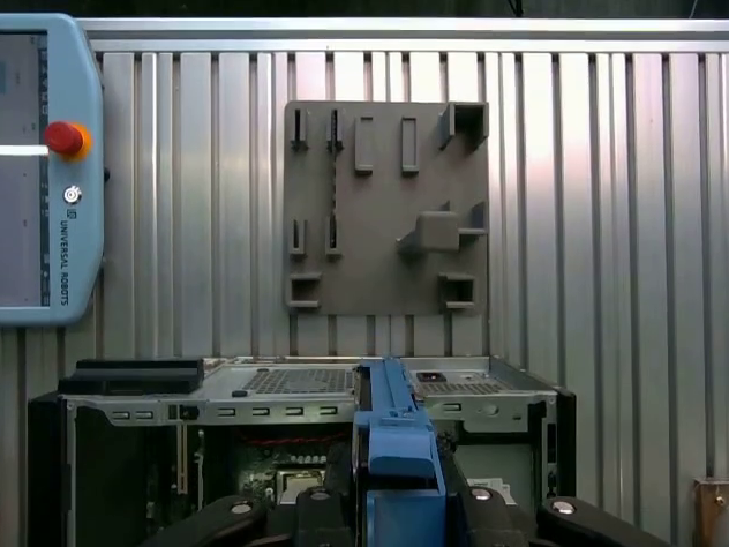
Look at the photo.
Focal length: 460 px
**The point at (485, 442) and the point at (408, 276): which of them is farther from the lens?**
point at (408, 276)

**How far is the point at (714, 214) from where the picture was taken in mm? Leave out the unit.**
482

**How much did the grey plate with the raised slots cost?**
I can't tell its price from the photo.

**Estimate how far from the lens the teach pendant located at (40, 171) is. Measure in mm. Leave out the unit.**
427

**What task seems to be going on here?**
Robotic computer assembly or disassembly

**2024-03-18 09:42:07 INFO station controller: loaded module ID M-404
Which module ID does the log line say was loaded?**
The log line says module ID M-404 was loaded.

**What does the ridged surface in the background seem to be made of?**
Metal, probably aluminium

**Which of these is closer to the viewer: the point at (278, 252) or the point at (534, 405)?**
point at (534, 405)

